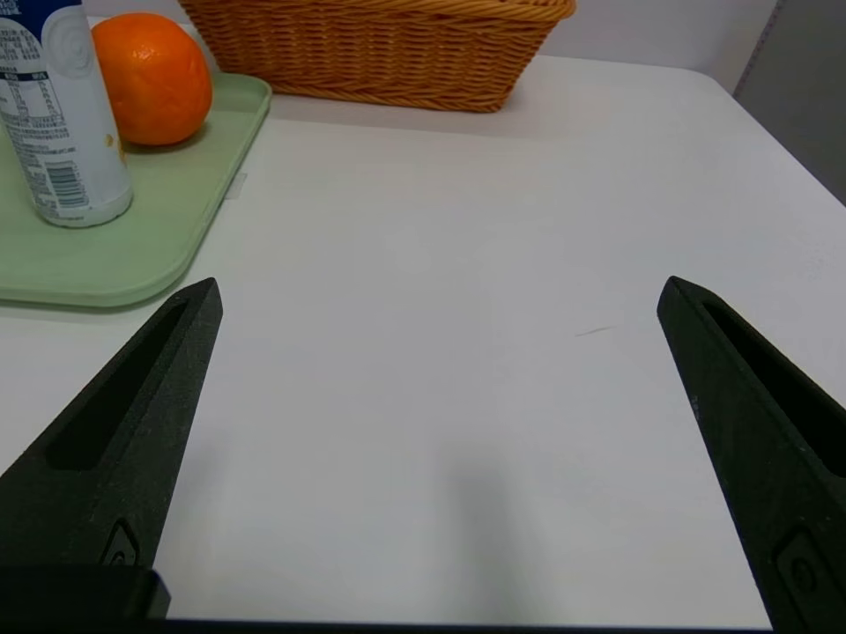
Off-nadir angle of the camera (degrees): 48
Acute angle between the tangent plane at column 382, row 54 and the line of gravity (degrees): 22
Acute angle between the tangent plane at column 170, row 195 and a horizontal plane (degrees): 1
